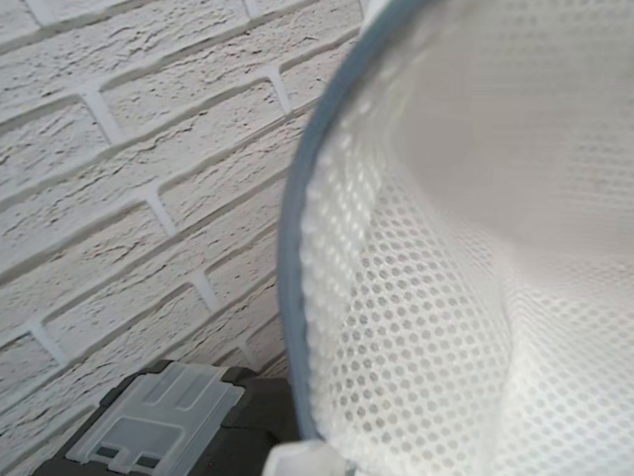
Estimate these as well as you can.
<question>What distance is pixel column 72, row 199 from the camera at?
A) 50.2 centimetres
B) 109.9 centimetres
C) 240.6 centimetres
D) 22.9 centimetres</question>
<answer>A</answer>
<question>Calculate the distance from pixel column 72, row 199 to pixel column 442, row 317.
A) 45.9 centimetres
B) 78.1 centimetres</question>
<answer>A</answer>
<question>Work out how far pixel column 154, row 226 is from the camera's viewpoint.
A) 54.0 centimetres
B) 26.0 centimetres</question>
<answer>A</answer>
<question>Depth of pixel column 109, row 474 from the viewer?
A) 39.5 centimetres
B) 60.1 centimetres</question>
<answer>A</answer>
